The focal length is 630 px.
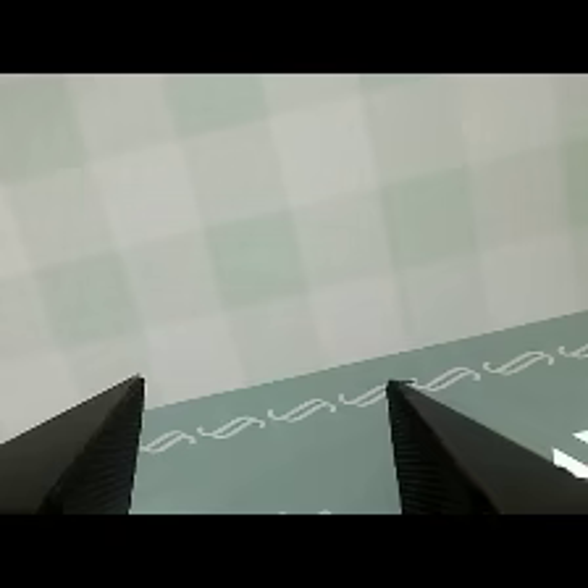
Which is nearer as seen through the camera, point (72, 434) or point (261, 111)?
point (72, 434)

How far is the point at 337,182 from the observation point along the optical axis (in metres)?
0.271

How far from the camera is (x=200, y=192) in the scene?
10.68 inches

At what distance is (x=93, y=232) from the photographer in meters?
0.275

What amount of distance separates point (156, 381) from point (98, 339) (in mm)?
33

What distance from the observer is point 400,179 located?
271 mm

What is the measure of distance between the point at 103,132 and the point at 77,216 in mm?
38

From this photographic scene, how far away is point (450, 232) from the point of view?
0.910 feet

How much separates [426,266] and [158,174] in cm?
12.4

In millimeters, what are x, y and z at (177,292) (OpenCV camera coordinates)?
(-43, -5, 284)

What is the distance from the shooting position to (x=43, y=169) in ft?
0.877

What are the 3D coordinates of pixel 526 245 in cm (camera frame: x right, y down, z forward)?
(11.2, -2.6, 28.0)

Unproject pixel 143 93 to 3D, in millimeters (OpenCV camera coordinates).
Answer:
(-54, -87, 259)

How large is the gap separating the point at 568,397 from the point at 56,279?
24.5 cm

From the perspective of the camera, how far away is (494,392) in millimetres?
300

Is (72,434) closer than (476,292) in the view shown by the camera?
Yes

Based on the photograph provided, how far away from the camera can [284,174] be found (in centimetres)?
26.9

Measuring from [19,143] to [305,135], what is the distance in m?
0.120

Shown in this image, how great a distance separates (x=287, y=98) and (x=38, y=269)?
0.132m

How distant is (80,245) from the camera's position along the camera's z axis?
277mm

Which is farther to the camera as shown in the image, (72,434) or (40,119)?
(40,119)
